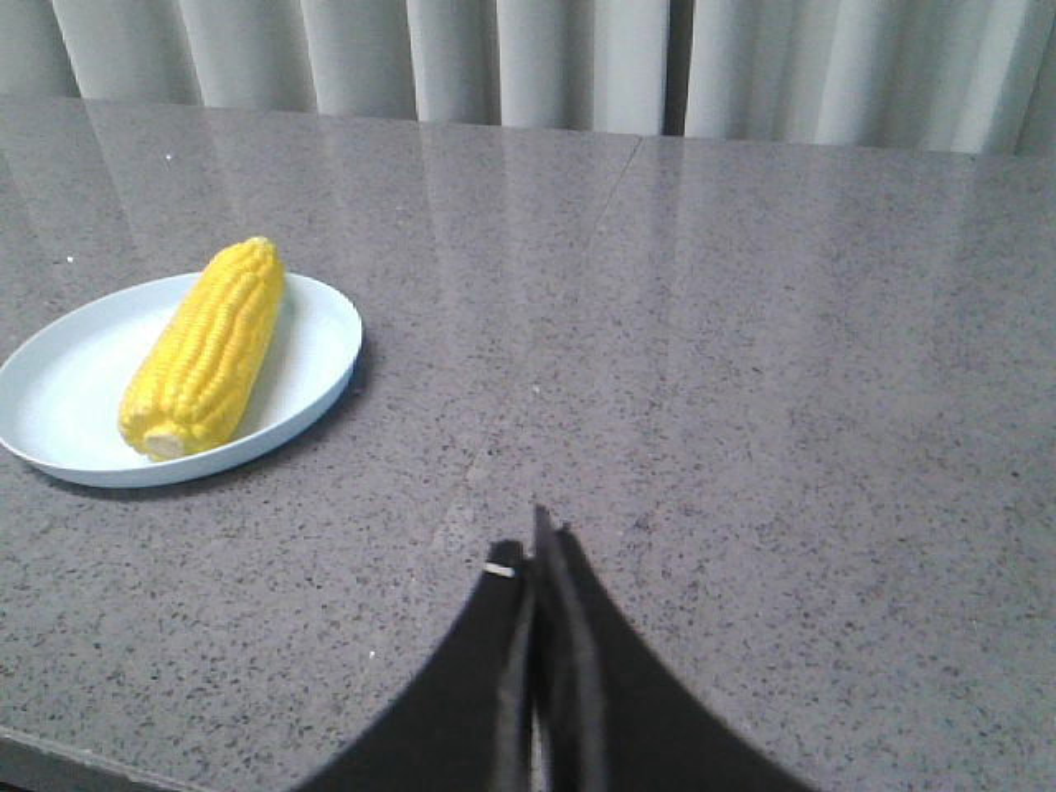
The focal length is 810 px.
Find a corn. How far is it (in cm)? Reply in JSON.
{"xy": [185, 400], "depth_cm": 36.3}
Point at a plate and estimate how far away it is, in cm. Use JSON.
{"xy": [63, 380], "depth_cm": 44.2}
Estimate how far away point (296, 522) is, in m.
0.355
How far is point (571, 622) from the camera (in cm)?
8.7
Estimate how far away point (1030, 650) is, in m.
0.289
